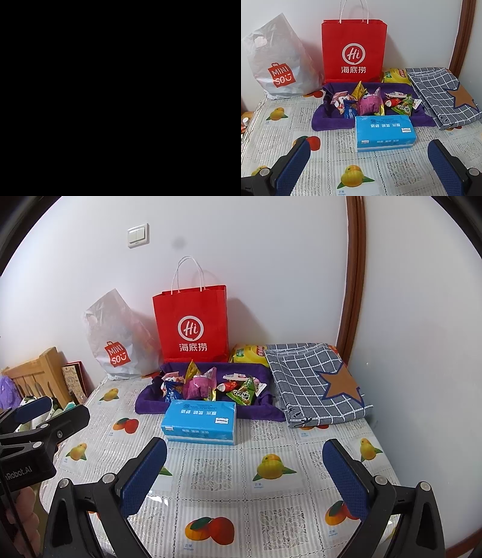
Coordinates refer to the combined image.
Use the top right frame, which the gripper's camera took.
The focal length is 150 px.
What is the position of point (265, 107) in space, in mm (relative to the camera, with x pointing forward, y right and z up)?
(499, -376, -34)

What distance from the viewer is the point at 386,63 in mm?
705

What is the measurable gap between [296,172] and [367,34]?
0.490 meters

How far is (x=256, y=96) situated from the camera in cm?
69.0

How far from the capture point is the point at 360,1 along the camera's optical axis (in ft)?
1.705

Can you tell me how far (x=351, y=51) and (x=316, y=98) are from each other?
0.222 meters

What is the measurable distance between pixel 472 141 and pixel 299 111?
2.026ft

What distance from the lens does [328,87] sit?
0.561 metres

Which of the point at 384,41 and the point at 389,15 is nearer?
the point at 384,41

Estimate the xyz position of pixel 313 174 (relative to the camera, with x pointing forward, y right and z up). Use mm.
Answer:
(315, -118, -185)

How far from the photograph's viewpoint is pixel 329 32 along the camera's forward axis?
0.469 metres

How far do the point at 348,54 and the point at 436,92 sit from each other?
0.397 m

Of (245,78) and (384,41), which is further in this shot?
(245,78)

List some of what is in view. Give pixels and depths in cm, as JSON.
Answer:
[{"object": "purple cloth", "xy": [328, 121], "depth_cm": 42.4}, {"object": "yellow packet", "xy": [394, 75], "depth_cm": 63.9}, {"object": "grey Miniso bag", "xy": [279, 66], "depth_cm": 45.7}, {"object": "blue tissue pack", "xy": [385, 132], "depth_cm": 36.4}, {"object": "red paper bag", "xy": [354, 51], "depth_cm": 52.5}]

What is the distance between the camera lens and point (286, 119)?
45.9 cm

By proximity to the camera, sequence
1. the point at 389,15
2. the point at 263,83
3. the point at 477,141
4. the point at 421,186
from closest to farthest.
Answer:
the point at 421,186 → the point at 477,141 → the point at 263,83 → the point at 389,15

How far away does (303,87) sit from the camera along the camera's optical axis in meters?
0.541

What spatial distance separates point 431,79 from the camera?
63.9cm
